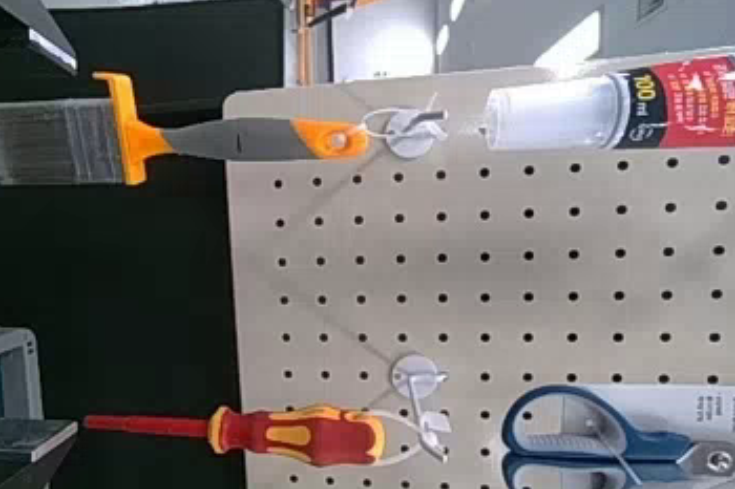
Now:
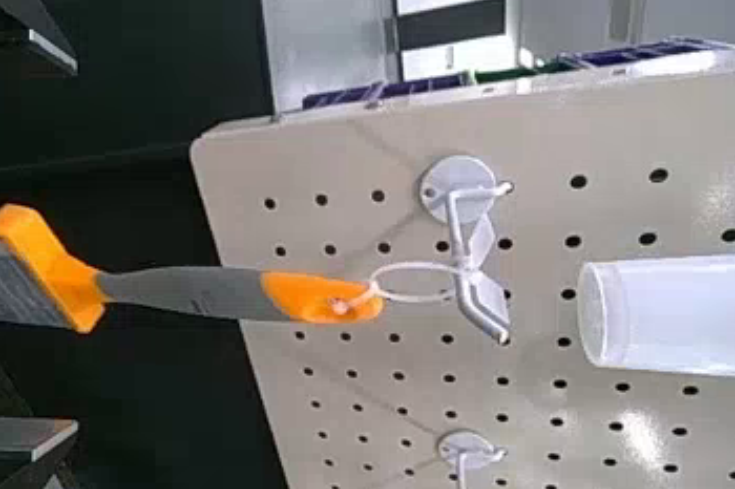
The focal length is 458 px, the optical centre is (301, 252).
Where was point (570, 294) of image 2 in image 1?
[486, 215]
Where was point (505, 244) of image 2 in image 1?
[441, 175]
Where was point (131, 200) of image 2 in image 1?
hidden
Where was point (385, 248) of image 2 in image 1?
[358, 180]
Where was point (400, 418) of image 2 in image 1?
[359, 346]
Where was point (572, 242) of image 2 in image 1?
[484, 173]
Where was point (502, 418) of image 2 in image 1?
[443, 338]
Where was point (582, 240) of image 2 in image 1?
[490, 171]
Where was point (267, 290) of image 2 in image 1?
[293, 128]
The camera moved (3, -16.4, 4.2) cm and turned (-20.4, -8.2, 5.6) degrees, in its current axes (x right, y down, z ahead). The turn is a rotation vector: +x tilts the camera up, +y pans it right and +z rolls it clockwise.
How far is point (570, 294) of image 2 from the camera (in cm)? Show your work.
Same point in image 1: (486, 215)
Lens distortion: small
Without the rotation = (486, 215) rotated by (20.4, 8.2, -5.6) degrees = (580, 2)
Shift in y = 2 − 294 = -292 px
Pixels from centre = 2 − 252 = -250 px
Depth = (focal length × move down − pixels from centre × move ahead) ÷ shift = (458 × (-16.4) − (-250) × 4.2) ÷ (-292) = (-7511.2 − (-1050)) ÷ (-292) = -6461.2 ÷ (-292) = 22.1 cm
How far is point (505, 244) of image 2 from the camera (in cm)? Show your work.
Same point in image 1: (441, 175)
Lens distortion: small
Without the rotation = (441, 175) rotated by (20.4, 8.2, -5.6) degrees = (526, -44)
Shift in y = -44 − 244 = -288 px
Pixels from centre = -44 − 252 = -296 px
Depth = (focal length × move down − pixels from centre × move ahead) ÷ shift = (458 × (-16.4) − (-296) × 4.2) ÷ (-288) = (-7511.2 − (-1243.2)) ÷ (-288) = -6268 ÷ (-288) = 21.8 cm
